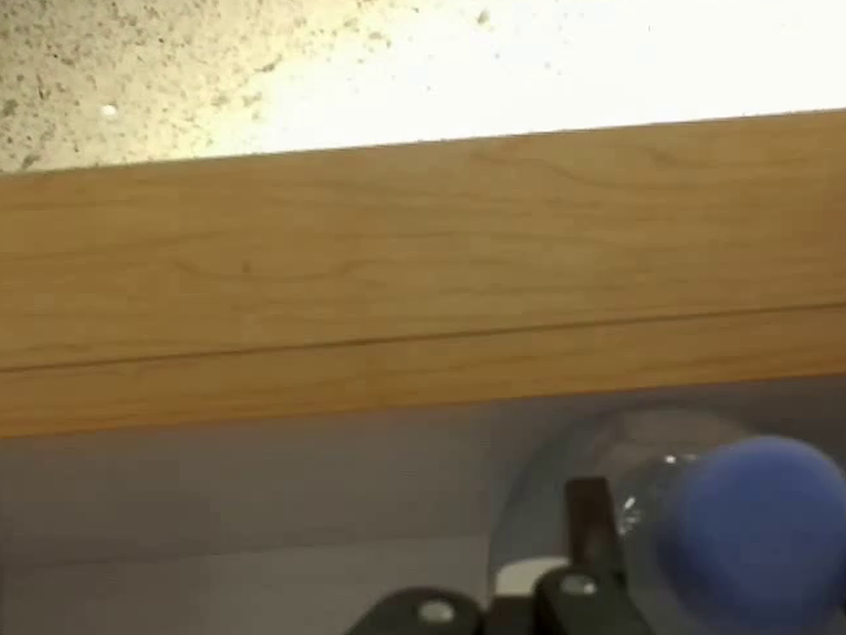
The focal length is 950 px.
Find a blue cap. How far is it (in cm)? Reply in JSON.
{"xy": [763, 531], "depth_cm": 15.0}
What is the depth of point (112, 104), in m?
0.548
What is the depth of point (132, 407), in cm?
22.2
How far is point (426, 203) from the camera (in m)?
0.227
